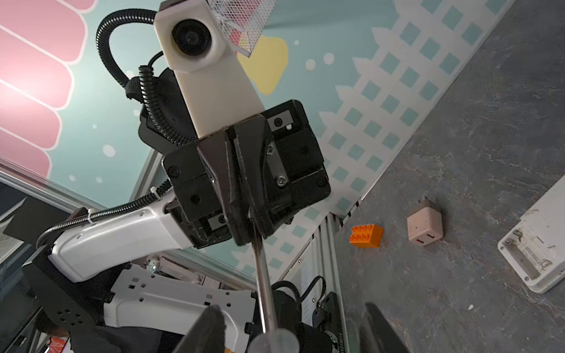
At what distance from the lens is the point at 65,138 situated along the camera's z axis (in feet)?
2.274

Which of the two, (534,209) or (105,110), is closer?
(534,209)

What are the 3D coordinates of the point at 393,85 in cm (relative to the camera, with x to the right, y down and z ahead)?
(22.5, -17.3, 60.0)

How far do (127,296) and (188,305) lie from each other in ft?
0.251

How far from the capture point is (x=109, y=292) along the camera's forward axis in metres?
0.411

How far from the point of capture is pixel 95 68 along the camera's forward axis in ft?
2.023

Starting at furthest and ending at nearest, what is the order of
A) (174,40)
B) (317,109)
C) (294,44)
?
(317,109) > (294,44) > (174,40)

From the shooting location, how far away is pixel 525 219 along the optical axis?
28.8cm

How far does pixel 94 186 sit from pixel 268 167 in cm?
70.9

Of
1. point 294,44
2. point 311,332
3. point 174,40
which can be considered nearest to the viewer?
point 174,40

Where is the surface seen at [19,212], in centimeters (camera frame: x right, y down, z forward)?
(-67.4, 8.2, 82.5)

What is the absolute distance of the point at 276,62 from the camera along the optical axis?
59.2 cm

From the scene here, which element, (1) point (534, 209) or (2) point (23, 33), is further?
(2) point (23, 33)

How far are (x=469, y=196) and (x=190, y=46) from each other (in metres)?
0.367

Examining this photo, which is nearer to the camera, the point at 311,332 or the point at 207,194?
the point at 207,194

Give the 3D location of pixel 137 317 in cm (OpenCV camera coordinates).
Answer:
(-18.7, 16.8, 41.9)

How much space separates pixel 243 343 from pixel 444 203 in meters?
0.324

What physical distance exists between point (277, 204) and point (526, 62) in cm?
40.4

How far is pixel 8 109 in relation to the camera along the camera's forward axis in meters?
0.669

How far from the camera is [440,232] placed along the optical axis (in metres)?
0.391

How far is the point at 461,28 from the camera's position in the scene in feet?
1.786

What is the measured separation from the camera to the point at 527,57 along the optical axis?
0.383m

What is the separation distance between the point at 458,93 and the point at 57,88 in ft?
2.515
